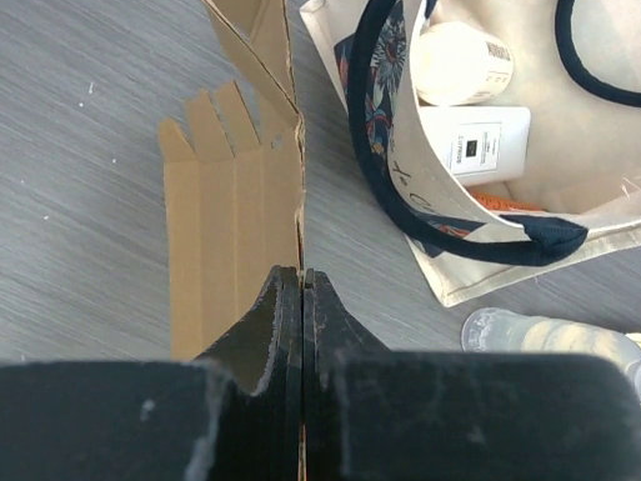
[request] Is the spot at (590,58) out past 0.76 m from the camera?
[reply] no
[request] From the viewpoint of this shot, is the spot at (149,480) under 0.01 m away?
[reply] no
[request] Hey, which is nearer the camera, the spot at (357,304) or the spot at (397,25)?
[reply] spot at (397,25)
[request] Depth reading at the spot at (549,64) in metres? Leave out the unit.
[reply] 0.466
